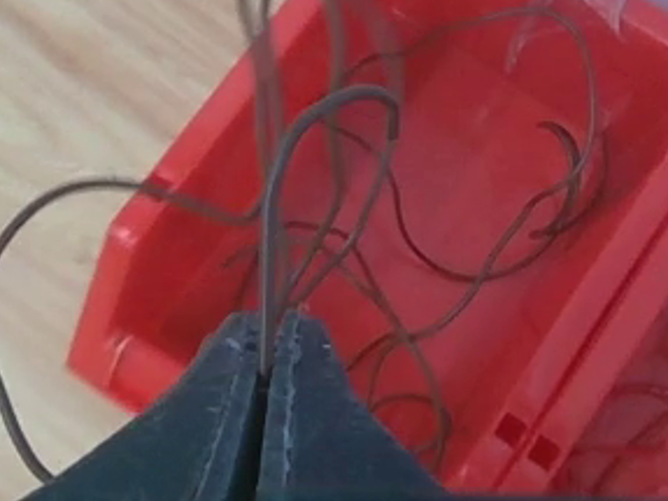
**How much distance separates the camera from the point at [24, 206]?**
345 mm

**Which is further off, the point at [157, 103] or the point at [415, 481]?**
The point at [157, 103]

**Which object lies further away from the lens, the point at [287, 453] or the point at [636, 336]?**
The point at [636, 336]

**How far from the camera would you say the point at [243, 234] is?**
333 mm

**Compute the depth of the point at [659, 467] in camera coordinates.**
326 mm

**Q: distance between the point at [24, 206] and the point at [636, 336]?**
208 mm

**How far is the point at [243, 234] away from the point at [287, 453]?**
244 mm

**Measure the point at [157, 103] to the point at [415, 481], straight line.**
286 mm

